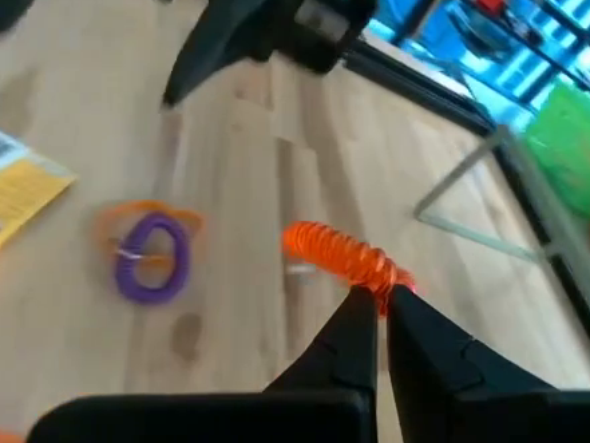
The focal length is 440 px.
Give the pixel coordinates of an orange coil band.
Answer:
(337, 257)

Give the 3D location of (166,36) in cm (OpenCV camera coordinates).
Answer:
(-12.6, -18.4, 44.7)

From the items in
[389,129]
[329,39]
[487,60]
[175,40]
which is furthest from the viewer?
[487,60]

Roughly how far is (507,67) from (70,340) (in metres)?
3.735

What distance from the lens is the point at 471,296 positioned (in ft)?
1.379

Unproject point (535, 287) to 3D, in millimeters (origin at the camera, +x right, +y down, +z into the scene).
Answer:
(293, 80, 493)

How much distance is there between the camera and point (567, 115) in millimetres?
321

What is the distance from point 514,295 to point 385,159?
0.215 m

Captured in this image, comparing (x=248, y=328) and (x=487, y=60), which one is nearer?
(x=248, y=328)

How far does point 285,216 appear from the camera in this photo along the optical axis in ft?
1.203

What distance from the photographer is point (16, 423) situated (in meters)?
0.202

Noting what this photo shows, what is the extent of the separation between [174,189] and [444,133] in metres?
0.465

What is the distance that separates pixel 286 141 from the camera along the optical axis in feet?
1.425

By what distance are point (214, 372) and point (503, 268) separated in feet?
1.222

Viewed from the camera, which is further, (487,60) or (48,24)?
(487,60)

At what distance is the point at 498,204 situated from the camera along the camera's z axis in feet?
1.921

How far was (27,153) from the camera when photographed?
10.94 inches

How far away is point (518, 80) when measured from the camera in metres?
3.288
